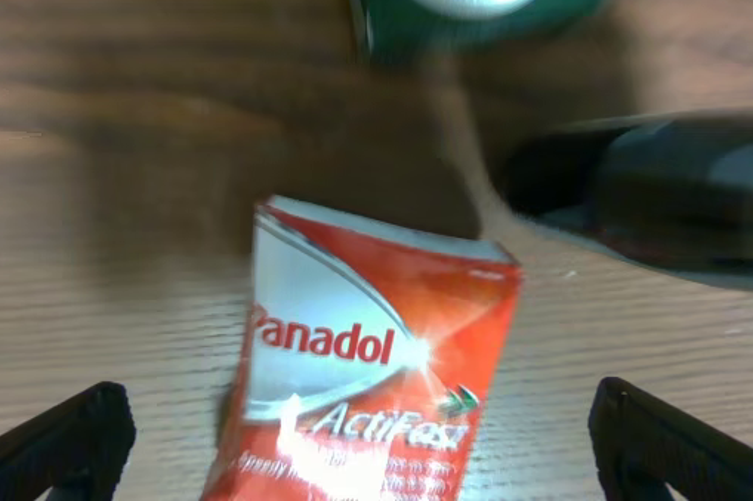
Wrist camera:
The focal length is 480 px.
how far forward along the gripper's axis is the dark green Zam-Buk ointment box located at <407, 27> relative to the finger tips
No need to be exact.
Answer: approx. 6 cm
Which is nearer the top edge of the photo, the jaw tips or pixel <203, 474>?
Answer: the jaw tips
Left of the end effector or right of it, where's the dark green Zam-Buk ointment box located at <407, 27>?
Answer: right
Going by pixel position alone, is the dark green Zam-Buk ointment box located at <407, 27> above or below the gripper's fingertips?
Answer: above
